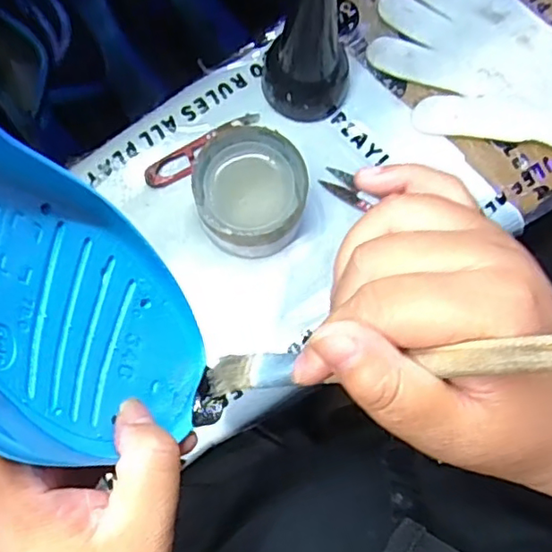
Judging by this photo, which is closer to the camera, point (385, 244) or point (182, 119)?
point (385, 244)

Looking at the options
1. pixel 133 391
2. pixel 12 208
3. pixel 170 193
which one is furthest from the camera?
pixel 170 193

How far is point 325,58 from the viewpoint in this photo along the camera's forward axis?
456mm

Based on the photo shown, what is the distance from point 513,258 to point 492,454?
6.5 centimetres

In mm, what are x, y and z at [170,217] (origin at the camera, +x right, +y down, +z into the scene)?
(-85, -46, 480)

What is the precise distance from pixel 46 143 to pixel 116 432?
0.39 m

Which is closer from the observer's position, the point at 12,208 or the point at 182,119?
the point at 12,208

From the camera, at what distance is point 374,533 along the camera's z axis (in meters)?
0.28

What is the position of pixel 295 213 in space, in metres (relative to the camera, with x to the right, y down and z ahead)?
(0.014, -0.043, 0.425)

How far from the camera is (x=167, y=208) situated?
48.1cm

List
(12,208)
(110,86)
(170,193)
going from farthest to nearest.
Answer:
1. (110,86)
2. (170,193)
3. (12,208)

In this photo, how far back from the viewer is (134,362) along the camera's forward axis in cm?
23.8

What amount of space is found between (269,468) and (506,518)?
0.22 m

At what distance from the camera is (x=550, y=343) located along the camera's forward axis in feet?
0.53

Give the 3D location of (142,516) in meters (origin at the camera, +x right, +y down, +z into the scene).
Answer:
(-0.048, 0.086, 0.205)

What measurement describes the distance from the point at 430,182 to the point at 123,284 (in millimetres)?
128

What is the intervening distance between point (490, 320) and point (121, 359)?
13.8 centimetres

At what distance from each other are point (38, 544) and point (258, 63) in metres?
0.42

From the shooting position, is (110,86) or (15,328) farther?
(110,86)

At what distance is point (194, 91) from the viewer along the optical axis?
50.3 centimetres

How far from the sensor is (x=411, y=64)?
515mm

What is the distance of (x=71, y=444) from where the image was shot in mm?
204

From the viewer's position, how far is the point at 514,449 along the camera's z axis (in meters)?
0.19
